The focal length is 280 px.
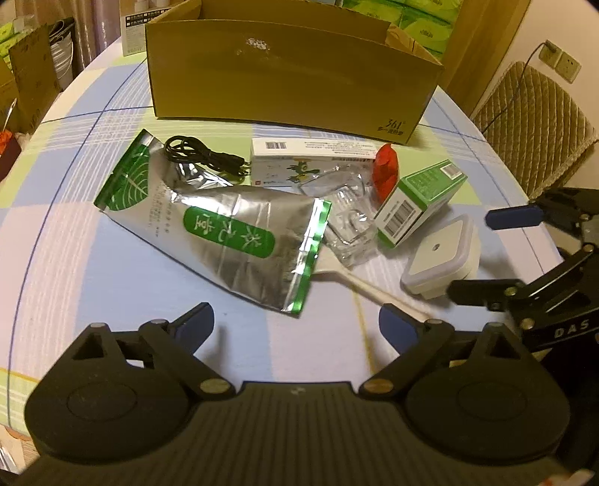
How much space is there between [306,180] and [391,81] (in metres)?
0.16

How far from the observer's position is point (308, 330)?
190 mm

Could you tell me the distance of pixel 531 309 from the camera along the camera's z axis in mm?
103

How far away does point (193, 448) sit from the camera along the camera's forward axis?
3.9 cm

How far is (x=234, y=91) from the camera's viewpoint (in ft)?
0.90

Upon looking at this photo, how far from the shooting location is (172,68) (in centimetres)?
23.8

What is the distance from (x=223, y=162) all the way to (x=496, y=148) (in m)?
0.95

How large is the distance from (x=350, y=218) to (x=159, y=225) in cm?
14.6

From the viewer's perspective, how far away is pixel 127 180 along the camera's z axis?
7.64 inches

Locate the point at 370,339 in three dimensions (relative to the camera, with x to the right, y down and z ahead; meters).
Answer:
(0.055, 0.074, 0.193)

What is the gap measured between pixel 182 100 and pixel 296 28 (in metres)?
0.15

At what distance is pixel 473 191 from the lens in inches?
12.93

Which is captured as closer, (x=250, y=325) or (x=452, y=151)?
(x=250, y=325)

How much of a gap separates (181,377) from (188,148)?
0.647 ft

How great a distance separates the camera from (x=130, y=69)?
0.36 metres

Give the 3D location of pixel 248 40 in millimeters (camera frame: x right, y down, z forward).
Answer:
(-48, -196, 222)

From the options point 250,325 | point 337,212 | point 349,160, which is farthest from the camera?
point 349,160

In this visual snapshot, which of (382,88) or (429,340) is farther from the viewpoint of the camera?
(382,88)

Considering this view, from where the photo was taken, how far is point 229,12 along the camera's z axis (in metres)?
0.33

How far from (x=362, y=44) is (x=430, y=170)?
146 millimetres

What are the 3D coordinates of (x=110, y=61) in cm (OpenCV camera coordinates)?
(-37.0, -35.3, 37.4)

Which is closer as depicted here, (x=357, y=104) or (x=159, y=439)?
(x=159, y=439)

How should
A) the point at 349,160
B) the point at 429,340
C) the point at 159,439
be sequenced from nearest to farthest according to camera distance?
the point at 159,439 → the point at 429,340 → the point at 349,160
